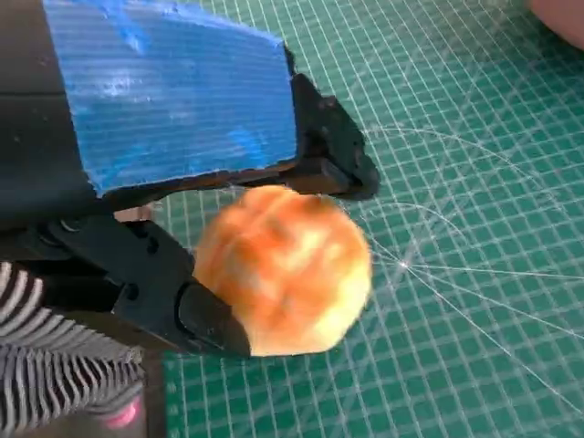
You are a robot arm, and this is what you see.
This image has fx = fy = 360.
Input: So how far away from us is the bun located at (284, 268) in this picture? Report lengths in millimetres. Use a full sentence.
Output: The bun located at (284, 268) lies at roughly 123 mm from the camera.
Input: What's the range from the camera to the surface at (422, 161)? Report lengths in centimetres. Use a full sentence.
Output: Along the camera's viewing axis, the surface at (422, 161) is 19.7 cm out.
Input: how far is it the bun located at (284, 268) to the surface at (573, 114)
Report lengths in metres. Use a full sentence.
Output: Measured in 3D, the distance from the bun located at (284, 268) to the surface at (573, 114) is 0.194 m.
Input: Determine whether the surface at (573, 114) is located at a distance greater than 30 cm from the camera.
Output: No.
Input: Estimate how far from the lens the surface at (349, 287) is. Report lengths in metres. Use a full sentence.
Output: Seen from the camera, the surface at (349, 287) lies at a depth of 0.124 m.
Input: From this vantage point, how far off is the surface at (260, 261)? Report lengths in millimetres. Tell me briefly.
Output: The depth of the surface at (260, 261) is 123 mm.
